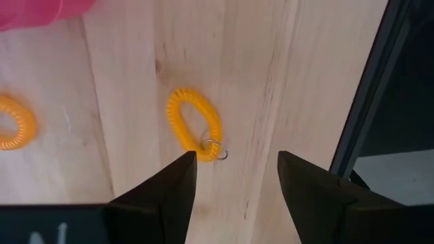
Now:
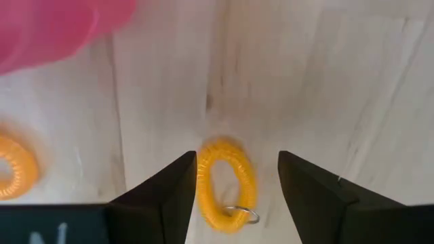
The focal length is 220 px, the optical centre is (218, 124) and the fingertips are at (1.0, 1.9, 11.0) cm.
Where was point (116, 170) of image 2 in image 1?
[96, 123]
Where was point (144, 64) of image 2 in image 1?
[107, 39]
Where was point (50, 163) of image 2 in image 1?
[45, 120]
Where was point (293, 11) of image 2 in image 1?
out of view
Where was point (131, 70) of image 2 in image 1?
[99, 44]
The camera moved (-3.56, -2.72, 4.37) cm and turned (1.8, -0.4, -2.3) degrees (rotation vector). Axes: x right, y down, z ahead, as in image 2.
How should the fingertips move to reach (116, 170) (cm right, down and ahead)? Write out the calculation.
In image 1: (96, 123)
Lens distortion: small
Without the rotation = (96, 123) rotated by (-1.8, 0.4, 2.3) degrees = (98, 125)
Disparity in y = 125 - 170 = -45 px
Pixels from centre = 125 - 124 = 1 px
Depth = (focal length × move down - pixels from centre × move ahead) / disparity = (220 × (-2.72) - 1 × 4.37) / (-45) = (-598.4 - 4.37) / (-45) = -602.77 / (-45) = 13.4 cm
Right of the camera = (x - centre x) × depth / focal length = (116 - 218) × 13.4 / 220 = -6.2 cm
Down from the camera = (y - centre y) × depth / focal length = (170 - 124) × 13.4 / 220 = 2.8 cm
From the fingertips = (right, down, depth) - fingertips = (-6.2, 2.8, 13.4) - (1.0, 1.9, 11.0) = (-7.2, 0.9, 2.4) cm
Is that point where the fingertips would close? no
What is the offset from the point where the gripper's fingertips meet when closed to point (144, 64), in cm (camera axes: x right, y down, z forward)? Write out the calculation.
In image 1: (107, 39)
Lens distortion: small
Without the rotation = (107, 39) rotated by (-1.8, 0.4, 2.3) degrees = (114, 43)
Disparity in x = 114 - 144 = -30 px
Pixels from centre = 114 - 218 = -104 px
Depth = (focal length × move right - pixels from centre × move ahead) / disparity = (220 × (-3.56) - (-104) × 4.37) / (-30) = (-783.2 - (-454.48)) / (-30) = -328.72 / (-30) = 11.0 cm
Right of the camera = (x - centre x) × depth / focal length = (144 - 218) × 11.0 / 220 = -3.7 cm
Down from the camera = (y - centre y) × depth / focal length = (64 - 124) × 11.0 / 220 = -3.0 cm
From the fingertips = (right, down, depth) - fingertips = (-3.7, -3.0, 11.0) - (1.0, 1.9, 11.0) = (-4.7, -4.9, 0.0) cm
Is that point where the fingertips would close? no
